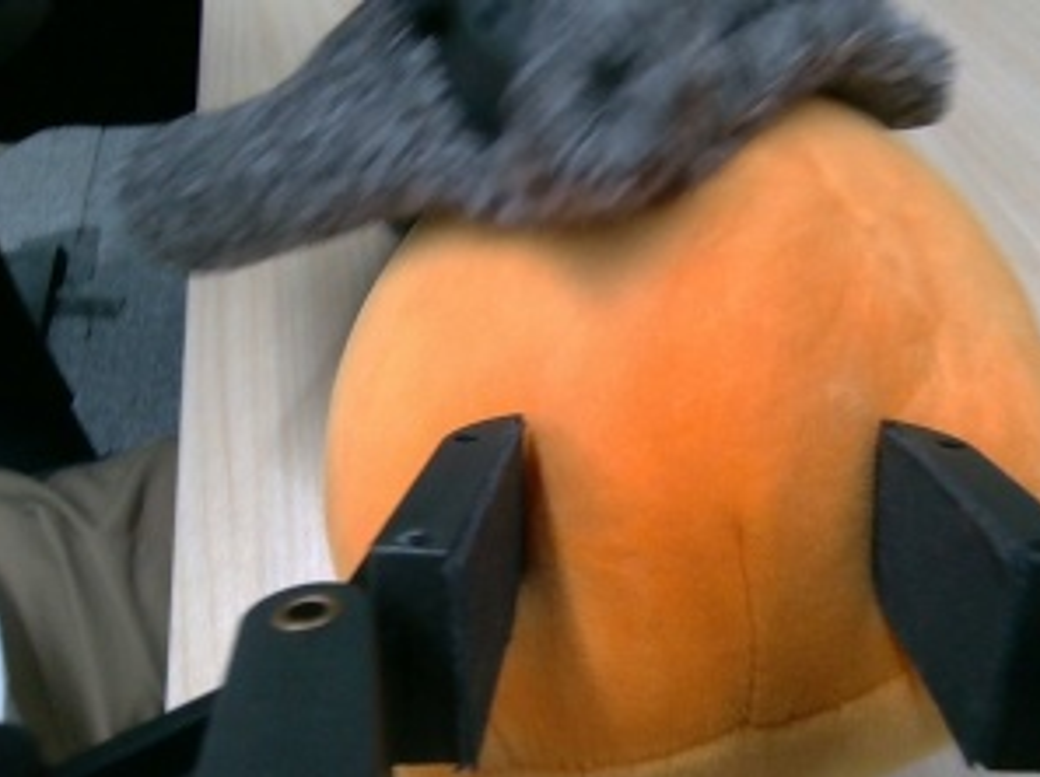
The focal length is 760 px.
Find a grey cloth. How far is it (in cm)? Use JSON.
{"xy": [646, 82], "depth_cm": 10.1}
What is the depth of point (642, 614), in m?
0.088
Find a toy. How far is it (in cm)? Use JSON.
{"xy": [698, 278], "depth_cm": 9.2}
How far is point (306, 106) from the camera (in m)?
0.126
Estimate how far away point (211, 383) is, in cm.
21.7
